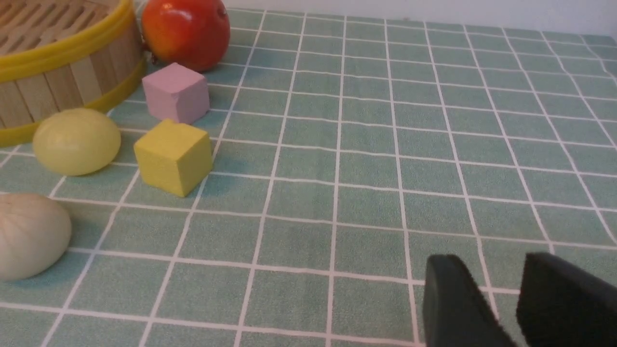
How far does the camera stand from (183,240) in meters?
0.27

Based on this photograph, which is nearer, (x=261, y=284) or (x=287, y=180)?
(x=261, y=284)

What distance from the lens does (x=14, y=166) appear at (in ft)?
1.02

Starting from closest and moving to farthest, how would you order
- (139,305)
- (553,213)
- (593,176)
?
(139,305) < (553,213) < (593,176)

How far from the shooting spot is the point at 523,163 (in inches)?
13.76

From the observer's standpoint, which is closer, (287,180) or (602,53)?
(287,180)

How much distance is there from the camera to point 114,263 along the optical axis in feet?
0.85

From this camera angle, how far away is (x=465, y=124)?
38.4 centimetres

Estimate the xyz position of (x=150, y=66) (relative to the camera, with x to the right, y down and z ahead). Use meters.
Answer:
(-0.158, -0.109, 0.415)

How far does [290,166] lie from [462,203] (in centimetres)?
12.8

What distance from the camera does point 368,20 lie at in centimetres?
52.4

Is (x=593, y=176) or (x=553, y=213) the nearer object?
(x=553, y=213)

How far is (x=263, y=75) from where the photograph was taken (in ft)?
1.39

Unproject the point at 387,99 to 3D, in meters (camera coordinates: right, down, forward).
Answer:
(0.065, -0.076, 0.405)

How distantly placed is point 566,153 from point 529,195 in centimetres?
7.2

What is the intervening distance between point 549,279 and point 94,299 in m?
0.23

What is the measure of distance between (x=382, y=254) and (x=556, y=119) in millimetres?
237

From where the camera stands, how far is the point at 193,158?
29.3 cm

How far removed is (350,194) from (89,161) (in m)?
0.18

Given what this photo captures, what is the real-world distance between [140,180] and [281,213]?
0.10 m

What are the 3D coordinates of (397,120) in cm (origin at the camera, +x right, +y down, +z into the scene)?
(7.0, -5.3, 38.1)

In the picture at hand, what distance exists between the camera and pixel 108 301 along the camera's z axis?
24.0cm

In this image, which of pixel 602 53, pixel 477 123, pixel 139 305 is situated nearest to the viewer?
pixel 139 305
